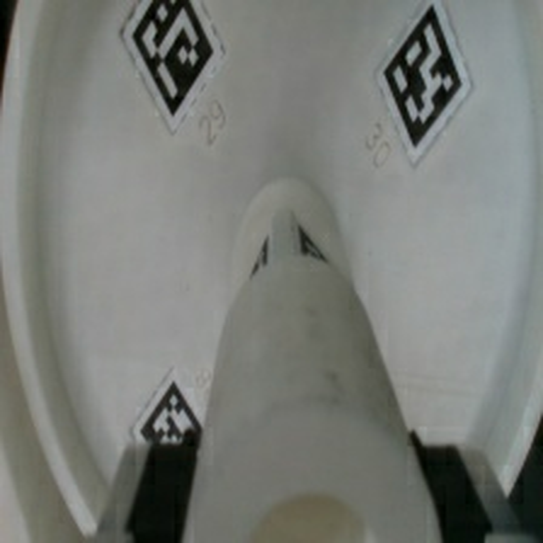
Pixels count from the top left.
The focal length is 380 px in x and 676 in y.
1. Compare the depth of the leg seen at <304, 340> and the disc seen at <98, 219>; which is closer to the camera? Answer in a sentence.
The leg sits closer.
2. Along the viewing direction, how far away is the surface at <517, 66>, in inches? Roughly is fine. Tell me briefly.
Approximately 5 in.
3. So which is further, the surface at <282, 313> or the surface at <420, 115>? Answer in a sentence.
The more distant is the surface at <420, 115>.
